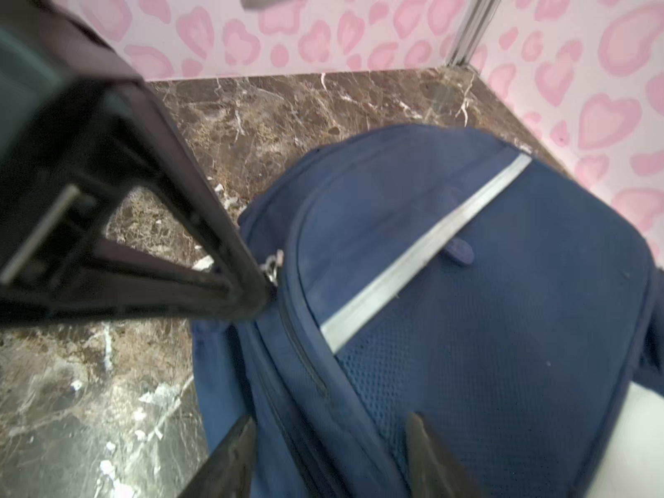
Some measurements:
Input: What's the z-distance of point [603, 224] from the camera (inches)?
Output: 7.3 inches
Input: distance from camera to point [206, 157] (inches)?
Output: 12.8 inches
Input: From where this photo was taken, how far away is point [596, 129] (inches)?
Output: 16.3 inches
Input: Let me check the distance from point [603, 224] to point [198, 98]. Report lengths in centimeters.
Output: 44.0 centimeters
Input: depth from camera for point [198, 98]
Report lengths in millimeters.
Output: 374 millimeters
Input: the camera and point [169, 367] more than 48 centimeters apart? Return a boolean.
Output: false
